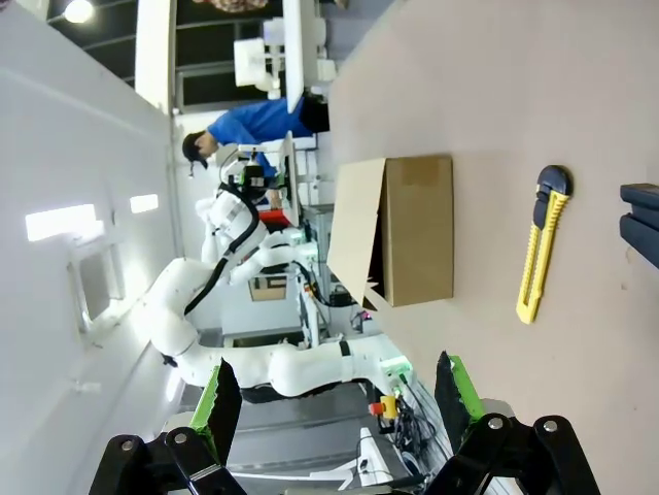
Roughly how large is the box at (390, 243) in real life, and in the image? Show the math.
Physical size ≈ 17.6 cm
Endpoints: (390, 158), (390, 303)
Apparent size = 303 - 158 = 145 px
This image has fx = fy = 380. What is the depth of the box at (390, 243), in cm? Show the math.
Depth = focal length × physical size / apparent size = 380 × 17.6 / 145 = 46.1 cm
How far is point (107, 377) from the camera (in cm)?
259.3
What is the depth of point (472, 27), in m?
0.33
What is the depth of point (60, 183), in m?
2.22
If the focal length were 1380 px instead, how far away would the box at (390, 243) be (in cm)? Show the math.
Depth = focal length × physical size / apparent size = 1380 × 17.6 / 145 = 167.5 cm
